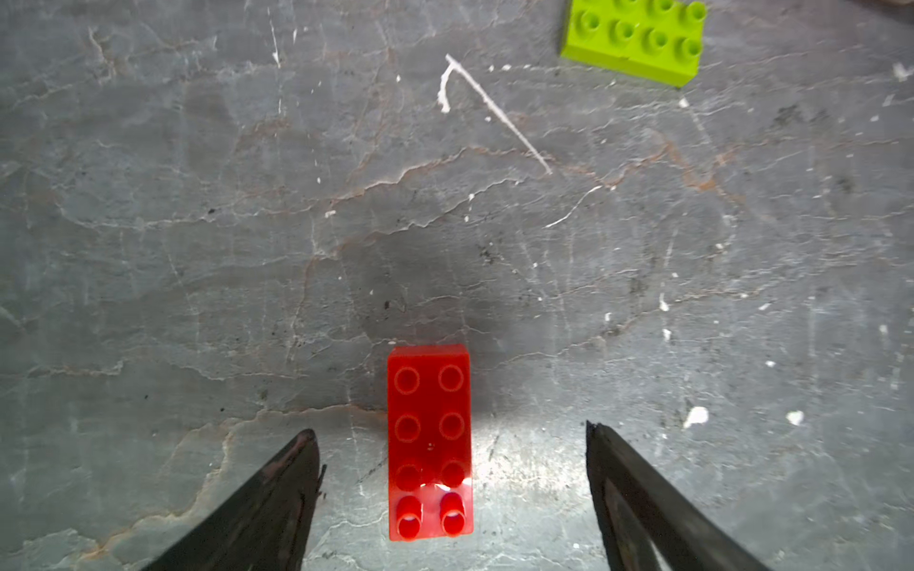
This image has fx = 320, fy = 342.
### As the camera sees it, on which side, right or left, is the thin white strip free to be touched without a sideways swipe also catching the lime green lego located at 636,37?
left

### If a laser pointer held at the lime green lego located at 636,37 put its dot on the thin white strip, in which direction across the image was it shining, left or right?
left

